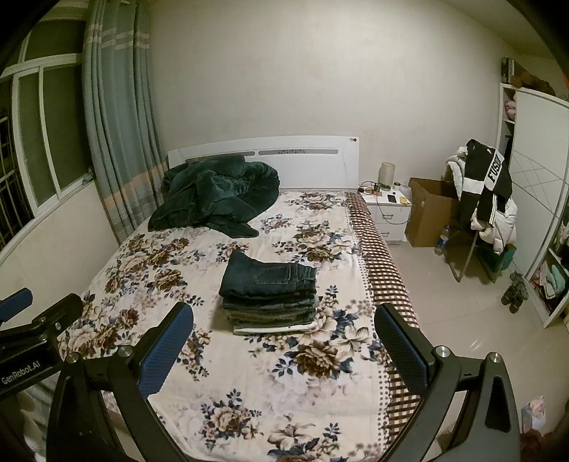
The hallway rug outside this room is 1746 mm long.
Query: Work out how far the cardboard box at (430, 217) is from the camera's viewpoint. Answer in a sentence.
Result: I'd estimate 1.64m.
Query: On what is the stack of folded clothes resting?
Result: The stack of folded clothes is resting on the bed, which has a floral cover.
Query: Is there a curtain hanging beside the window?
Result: Yes, there is.
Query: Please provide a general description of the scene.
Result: The photo shows a bedroom with a large bed covered in a floral bedspread, on which there are folded garments and a dark green bundle of fabric. A window with a curtain is on the left, while a white nightstand, a cardboard box, a chair draped with clothing and a white wardrobe are on the right. Parts of a black and blue gripper are visible in the foreground.
Query: How far is the nightstand at (389, 213) from me, looking through this camera? Tell me briefly.
Result: Roughly 1.76m.
Query: Camera-to-pixel (155, 246) range? Answer in a sentence.
Result: That's 1.28m.
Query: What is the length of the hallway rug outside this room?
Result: The hallway rug is 1746 mm long.
